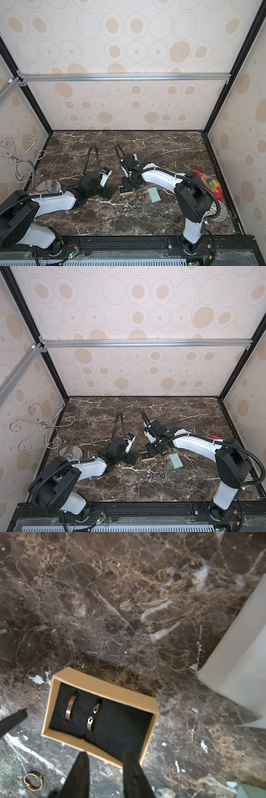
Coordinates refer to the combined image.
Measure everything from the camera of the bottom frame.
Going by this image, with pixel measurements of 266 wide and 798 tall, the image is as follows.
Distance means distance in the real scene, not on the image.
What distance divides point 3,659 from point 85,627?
0.083m

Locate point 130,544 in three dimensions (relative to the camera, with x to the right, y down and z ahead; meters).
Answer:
(-0.003, -0.080, 0.124)

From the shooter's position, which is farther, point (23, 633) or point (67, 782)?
point (23, 633)

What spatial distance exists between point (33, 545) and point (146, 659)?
0.401ft

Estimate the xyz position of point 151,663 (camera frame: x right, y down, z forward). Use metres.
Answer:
(0.014, -0.002, 0.139)

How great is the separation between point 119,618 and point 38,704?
4.03 inches

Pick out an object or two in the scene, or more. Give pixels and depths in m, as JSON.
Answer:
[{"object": "open tan box", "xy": [108, 689], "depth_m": 0.129}]

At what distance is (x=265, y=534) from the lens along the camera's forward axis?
0.401ft

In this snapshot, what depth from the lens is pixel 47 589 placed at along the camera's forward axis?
0.131 meters

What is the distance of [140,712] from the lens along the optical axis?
0.124m

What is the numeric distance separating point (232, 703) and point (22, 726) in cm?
18.0

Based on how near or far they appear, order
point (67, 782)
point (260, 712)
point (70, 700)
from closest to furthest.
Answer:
point (67, 782) < point (260, 712) < point (70, 700)

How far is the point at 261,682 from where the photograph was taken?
0.099 m

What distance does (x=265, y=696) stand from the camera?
10.0 cm

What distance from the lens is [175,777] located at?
0.157 m

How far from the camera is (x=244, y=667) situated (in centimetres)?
9.9

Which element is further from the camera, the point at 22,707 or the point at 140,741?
the point at 22,707

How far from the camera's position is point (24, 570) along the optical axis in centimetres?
12.8
